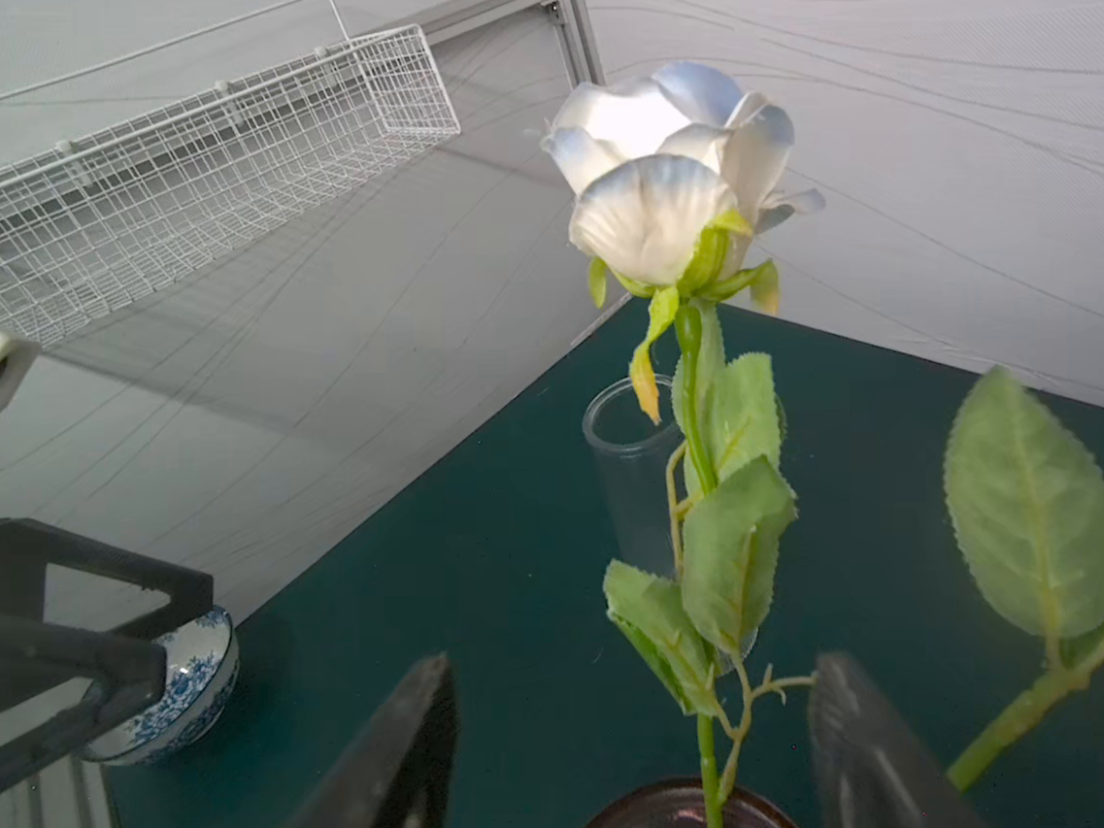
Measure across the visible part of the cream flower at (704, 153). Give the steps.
Real size ≈ 5.8 cm
Opposite edges: (576, 204), (789, 120)
Size in pixels = √((789 - 576)² + (204 - 120)²) = 229 px
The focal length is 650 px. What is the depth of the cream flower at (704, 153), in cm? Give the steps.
Distance from the camera = focal length · real size / size in pixels = 650 · 5.8 / 229 = 16.5 cm
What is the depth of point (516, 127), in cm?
77.0
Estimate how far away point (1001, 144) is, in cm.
52.0
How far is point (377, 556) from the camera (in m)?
0.639
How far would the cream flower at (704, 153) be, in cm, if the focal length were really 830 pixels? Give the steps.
Distance from the camera = focal length · real size / size in pixels = 830 · 5.8 / 229 = 21.0 cm
